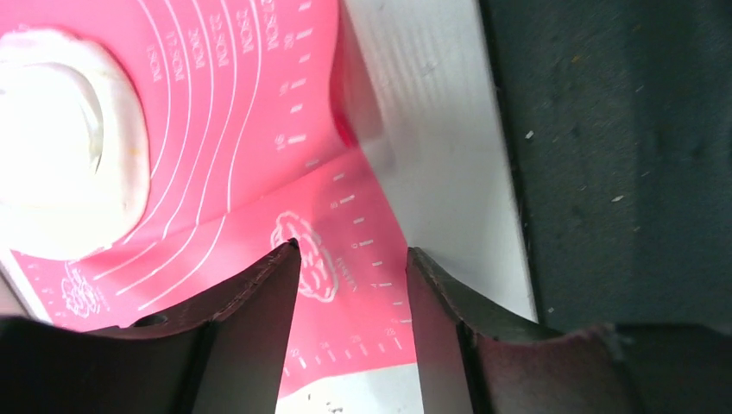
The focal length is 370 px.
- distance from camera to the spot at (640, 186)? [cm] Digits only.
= 11.3
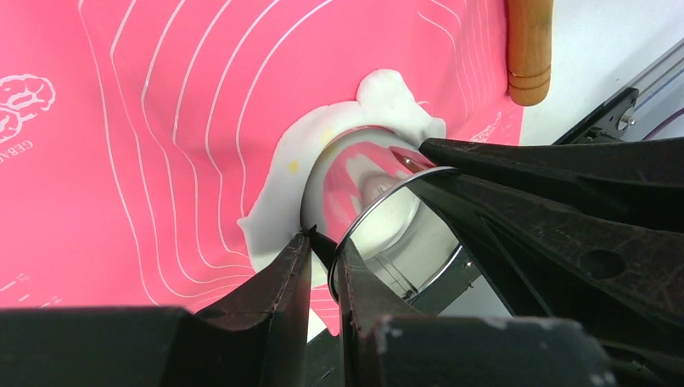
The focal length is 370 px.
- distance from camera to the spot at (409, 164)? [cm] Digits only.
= 13.7
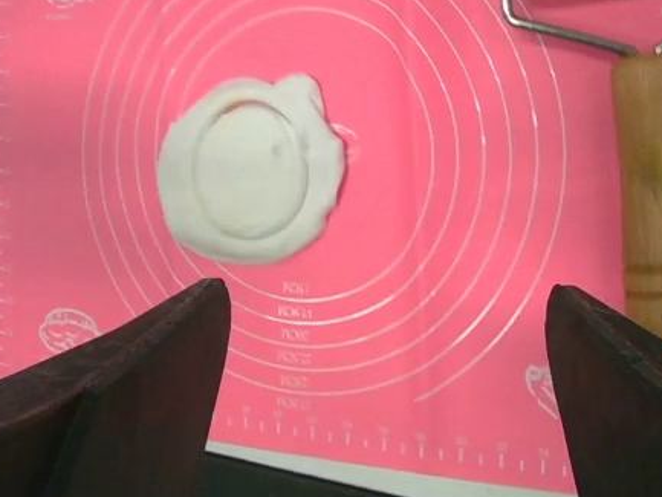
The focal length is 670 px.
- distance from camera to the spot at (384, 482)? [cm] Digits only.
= 33.4
